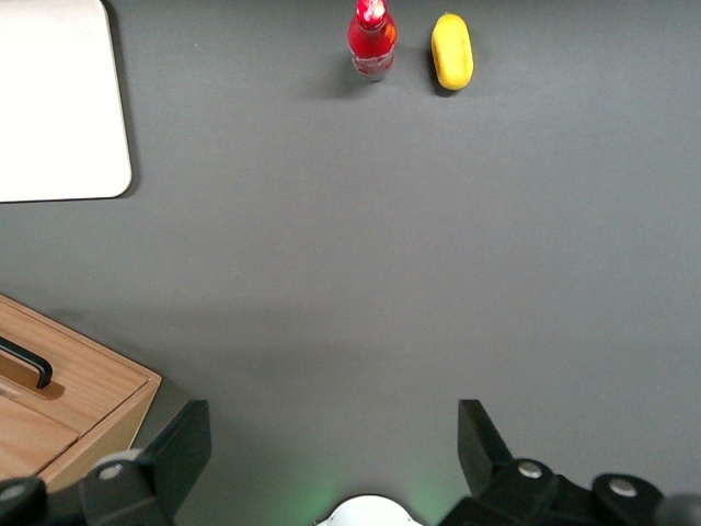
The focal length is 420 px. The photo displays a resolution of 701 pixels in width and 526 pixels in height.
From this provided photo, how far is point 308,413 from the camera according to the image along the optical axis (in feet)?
2.144

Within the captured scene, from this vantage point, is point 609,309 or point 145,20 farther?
point 609,309

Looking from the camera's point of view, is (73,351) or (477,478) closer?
(477,478)

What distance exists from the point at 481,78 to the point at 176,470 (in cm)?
57.1

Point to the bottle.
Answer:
[371, 41]

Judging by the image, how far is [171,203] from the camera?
59.3cm

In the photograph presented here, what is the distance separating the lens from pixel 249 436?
0.664 meters

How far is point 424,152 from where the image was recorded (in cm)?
57.1

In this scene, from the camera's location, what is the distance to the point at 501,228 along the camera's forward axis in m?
0.589

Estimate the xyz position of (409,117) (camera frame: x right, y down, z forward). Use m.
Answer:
(0.072, -0.195, 0.562)

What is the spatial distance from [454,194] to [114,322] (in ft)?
1.750

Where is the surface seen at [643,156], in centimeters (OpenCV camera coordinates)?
(38.9, -14.5, 56.5)

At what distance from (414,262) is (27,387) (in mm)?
522

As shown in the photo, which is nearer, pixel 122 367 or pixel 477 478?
pixel 477 478

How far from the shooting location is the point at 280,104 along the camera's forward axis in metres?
0.563

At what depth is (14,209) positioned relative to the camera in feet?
1.967

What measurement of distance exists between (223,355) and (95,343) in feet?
0.633

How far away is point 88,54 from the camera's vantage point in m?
0.553
